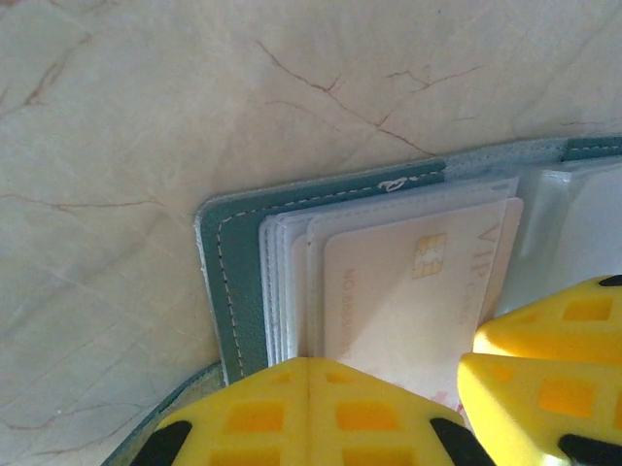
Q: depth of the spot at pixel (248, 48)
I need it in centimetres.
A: 6
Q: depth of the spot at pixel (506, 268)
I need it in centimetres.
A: 10
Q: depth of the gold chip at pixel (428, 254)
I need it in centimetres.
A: 9
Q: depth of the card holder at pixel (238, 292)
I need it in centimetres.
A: 8
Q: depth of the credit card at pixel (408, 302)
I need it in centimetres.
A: 9
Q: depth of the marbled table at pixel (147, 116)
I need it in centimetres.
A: 6
